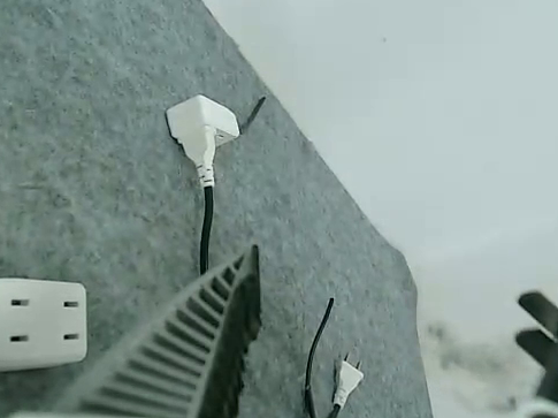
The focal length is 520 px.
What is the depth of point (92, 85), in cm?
28.2
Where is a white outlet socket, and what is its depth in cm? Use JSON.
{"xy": [16, 324], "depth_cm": 17.5}
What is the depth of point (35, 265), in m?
0.21
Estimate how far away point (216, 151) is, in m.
0.39
